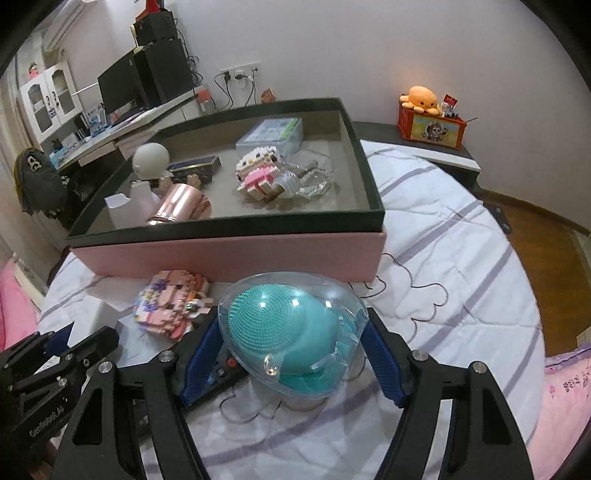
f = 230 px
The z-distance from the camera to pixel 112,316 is 129 millimetres.
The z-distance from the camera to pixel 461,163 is 757 millimetres.
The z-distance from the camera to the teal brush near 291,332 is 89 millimetres.
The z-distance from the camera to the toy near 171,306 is 126 millimetres.
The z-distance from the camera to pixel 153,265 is 150 millimetres.
